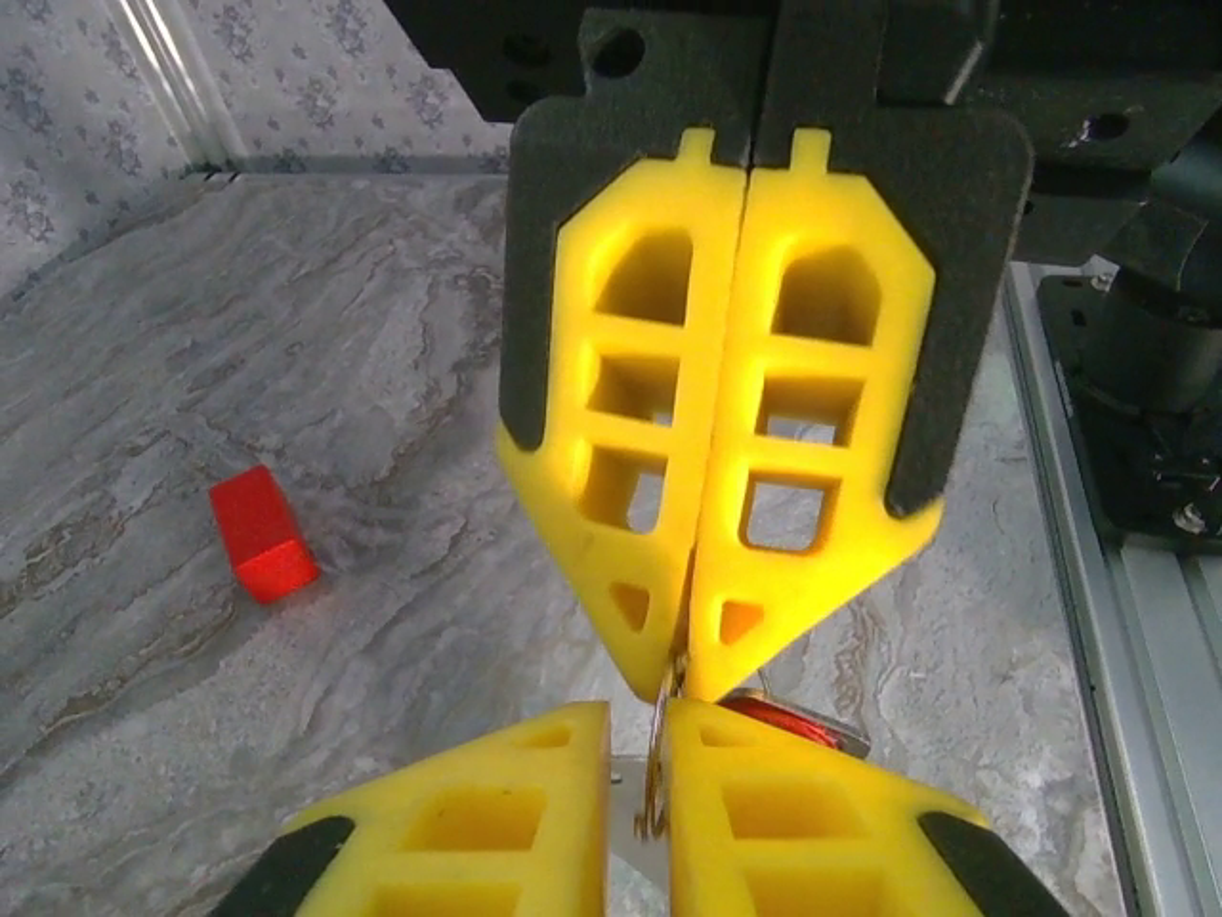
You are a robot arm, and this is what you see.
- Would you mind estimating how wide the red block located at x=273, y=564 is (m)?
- About 0.030 meters across.
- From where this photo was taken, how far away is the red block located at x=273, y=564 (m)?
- The red block located at x=273, y=564 sits about 0.338 meters away.
